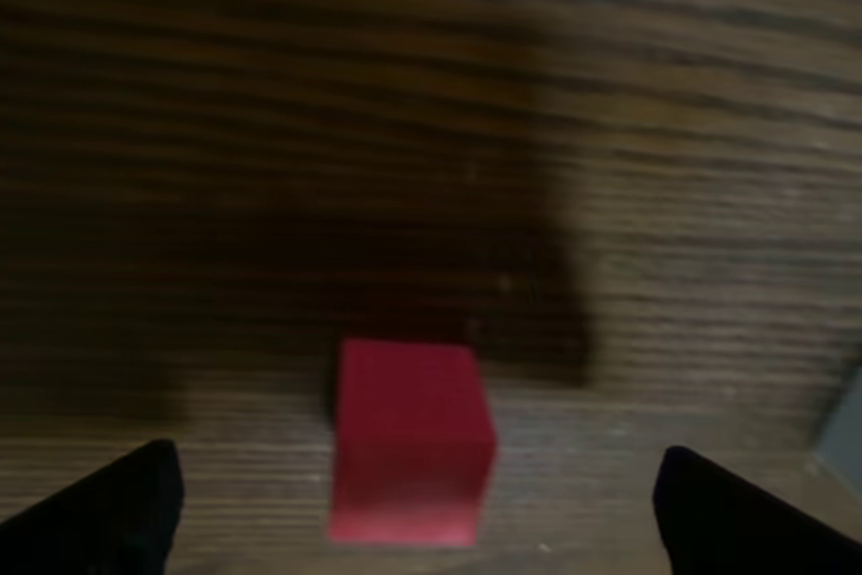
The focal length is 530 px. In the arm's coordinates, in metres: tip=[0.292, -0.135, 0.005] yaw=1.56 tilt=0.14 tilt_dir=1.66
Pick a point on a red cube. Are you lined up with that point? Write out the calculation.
Red cube: pixel (414, 421)
Spot straight below the gripper: (413, 478)
Offset right in the picture: about 0.001 m
Offset up in the picture: about 0.017 m
Picture right, in the arm's axes = (cos(yaw), sin(yaw)) = (cos(1.56), sin(1.56)) = (0.011, 1.000)
Picture up, in the arm's axes = (-sin(yaw), cos(yaw)) = (-1.000, 0.011)
Move = offset right * picture right + offset up * picture up = 0.001 * (0.011, 1.000) + 0.017 * (-1.000, 0.011) = (-0.017, 0.001) m
Target = tip + move = (0.292, -0.135) + (-0.017, 0.001) = (0.275, -0.134) m
Length of the move = sqrt((-0.017)^2 + 0.001^2) = 0.017 m
Lined up (within 0.02 m)? 0.017 < 0.02, so yes
